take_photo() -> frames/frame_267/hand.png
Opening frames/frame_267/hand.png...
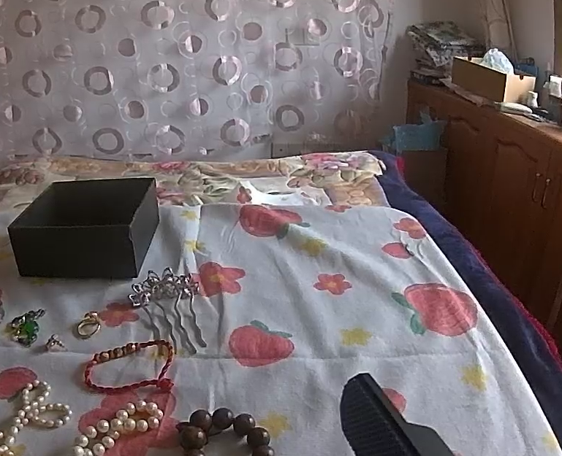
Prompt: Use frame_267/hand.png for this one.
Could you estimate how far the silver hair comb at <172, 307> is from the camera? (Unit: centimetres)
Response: Roughly 37 centimeters.

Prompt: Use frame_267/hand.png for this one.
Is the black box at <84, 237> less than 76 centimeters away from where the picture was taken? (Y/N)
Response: Y.

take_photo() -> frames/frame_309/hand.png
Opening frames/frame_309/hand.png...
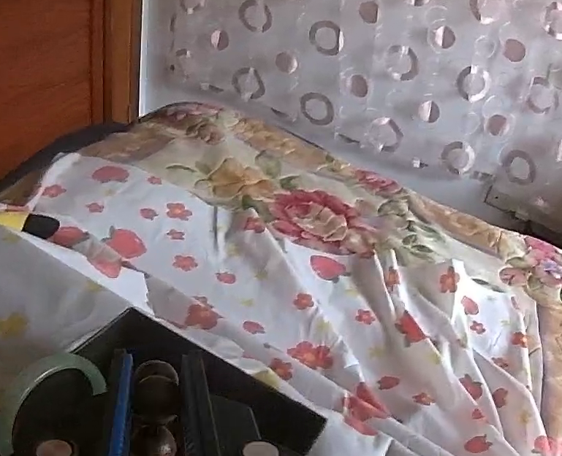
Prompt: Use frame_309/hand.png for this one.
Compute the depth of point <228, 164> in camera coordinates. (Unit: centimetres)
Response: Roughly 108 centimeters.

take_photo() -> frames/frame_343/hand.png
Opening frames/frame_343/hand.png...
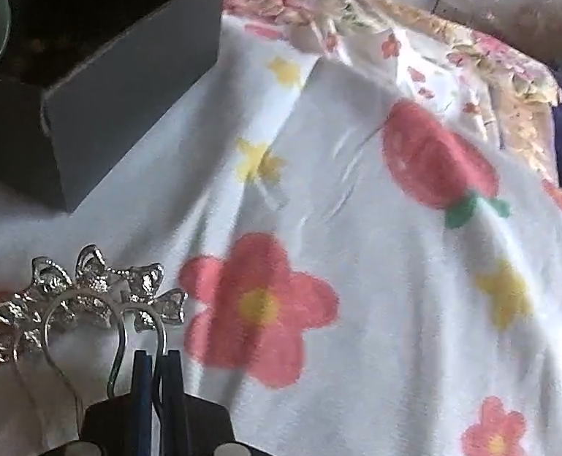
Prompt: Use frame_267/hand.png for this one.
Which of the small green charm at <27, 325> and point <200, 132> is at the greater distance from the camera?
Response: Point <200, 132>.

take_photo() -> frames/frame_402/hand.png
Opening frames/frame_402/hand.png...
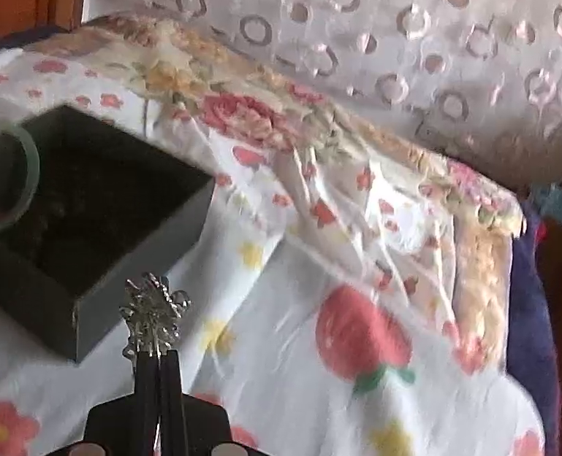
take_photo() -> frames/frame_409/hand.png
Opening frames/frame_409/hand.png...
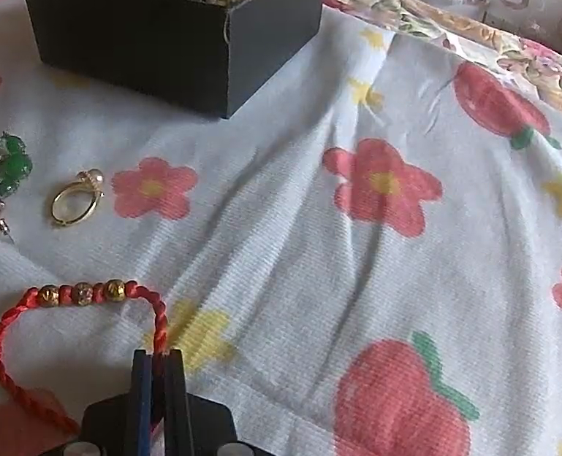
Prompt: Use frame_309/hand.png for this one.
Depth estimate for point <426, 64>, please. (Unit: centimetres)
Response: Roughly 169 centimeters.

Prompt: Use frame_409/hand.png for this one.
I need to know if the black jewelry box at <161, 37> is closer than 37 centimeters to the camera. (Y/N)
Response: Y.

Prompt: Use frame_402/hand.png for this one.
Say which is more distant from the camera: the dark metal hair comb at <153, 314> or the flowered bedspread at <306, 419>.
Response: The flowered bedspread.

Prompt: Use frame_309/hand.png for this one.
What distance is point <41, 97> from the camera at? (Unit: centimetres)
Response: Roughly 94 centimeters.

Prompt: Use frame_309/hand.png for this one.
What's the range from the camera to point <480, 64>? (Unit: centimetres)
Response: Roughly 160 centimeters.

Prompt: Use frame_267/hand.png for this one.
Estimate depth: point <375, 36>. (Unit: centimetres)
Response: Roughly 213 centimeters.

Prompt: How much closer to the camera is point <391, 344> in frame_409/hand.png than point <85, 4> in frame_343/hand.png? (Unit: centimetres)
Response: 7 centimeters.

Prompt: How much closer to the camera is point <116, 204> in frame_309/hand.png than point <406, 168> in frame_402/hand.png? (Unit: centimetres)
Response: 33 centimeters.

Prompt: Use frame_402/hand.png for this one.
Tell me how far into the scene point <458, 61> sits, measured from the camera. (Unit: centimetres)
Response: Roughly 174 centimeters.

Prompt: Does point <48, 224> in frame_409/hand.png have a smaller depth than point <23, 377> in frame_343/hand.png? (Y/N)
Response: N.

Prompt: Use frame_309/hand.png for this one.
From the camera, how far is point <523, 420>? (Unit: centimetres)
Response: Roughly 58 centimeters.

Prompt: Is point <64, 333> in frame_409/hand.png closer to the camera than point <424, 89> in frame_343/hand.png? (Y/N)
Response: Y.

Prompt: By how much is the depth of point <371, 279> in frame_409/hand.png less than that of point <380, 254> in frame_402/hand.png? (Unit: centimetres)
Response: 65 centimeters.

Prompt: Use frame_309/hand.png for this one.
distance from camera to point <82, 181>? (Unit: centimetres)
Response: Roughly 86 centimeters.

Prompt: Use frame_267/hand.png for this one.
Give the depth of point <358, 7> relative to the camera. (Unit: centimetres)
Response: Roughly 205 centimeters.

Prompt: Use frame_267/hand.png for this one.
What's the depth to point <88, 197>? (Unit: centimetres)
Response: Roughly 48 centimeters.

